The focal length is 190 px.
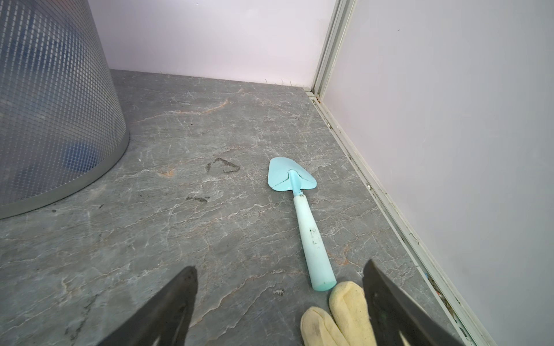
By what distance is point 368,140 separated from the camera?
1.439ft

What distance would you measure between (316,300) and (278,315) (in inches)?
1.68

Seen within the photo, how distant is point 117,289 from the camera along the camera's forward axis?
0.583 ft

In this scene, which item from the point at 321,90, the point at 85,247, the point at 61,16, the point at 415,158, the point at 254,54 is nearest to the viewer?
the point at 61,16

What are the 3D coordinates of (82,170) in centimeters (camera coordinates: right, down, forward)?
(-22.9, 0.4, 22.5)

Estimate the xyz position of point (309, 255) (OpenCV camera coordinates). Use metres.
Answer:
(0.032, 0.090, 0.212)

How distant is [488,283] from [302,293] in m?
0.247

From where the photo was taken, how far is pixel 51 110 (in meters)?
0.180

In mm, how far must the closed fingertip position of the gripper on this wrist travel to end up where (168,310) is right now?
46

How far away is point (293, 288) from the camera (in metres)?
0.206

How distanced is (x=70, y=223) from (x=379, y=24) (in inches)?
22.51

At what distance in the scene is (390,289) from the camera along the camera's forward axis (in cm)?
7.3

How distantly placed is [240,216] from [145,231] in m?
0.105

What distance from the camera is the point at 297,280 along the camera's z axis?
0.212 meters

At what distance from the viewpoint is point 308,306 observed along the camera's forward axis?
198 millimetres

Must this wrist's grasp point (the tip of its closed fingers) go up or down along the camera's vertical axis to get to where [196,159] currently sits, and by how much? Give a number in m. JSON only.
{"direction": "up", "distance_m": 0.061}

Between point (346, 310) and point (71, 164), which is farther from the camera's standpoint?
point (71, 164)

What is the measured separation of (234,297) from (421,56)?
421mm

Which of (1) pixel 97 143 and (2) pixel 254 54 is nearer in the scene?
(1) pixel 97 143

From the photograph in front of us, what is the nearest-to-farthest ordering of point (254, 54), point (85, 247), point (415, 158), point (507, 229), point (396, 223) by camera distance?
point (85, 247), point (507, 229), point (396, 223), point (415, 158), point (254, 54)

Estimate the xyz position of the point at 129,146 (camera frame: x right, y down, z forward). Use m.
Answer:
(-0.227, -0.029, 0.293)

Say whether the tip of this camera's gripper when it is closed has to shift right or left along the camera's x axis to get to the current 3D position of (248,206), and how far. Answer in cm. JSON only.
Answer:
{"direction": "left", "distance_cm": 4.1}

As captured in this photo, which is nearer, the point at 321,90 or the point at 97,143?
the point at 97,143

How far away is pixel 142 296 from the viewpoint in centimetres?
17.7

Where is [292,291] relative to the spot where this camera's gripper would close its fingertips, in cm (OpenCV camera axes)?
(1.4, 7.2, 10.9)

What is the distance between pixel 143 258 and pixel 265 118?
0.307 meters

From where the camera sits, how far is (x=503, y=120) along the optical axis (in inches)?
9.03
